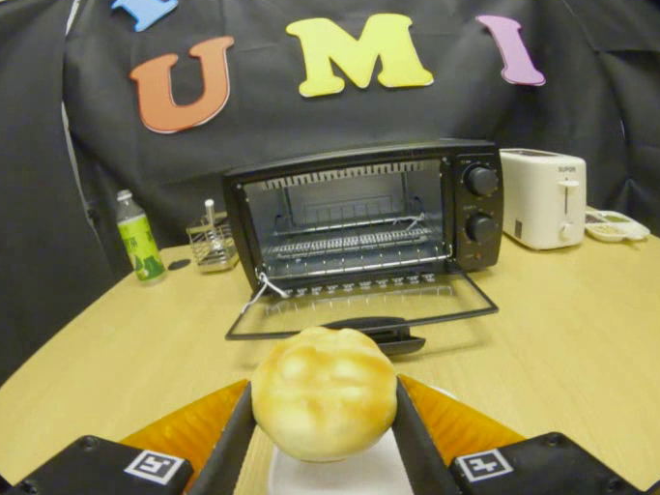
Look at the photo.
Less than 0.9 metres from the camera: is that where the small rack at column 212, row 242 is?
yes
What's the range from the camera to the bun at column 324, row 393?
0.107 metres
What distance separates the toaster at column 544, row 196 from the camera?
0.388 metres
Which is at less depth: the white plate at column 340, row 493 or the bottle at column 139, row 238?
the white plate
